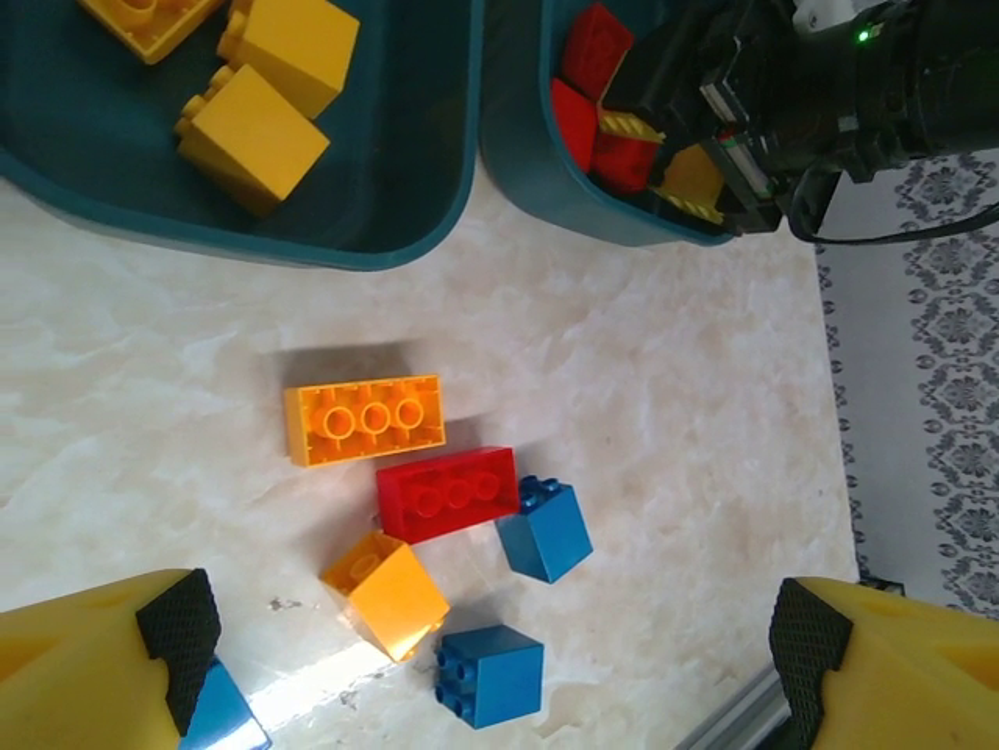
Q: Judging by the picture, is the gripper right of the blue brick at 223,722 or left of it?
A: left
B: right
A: B: right
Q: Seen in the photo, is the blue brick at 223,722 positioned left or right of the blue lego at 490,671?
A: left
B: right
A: A: left
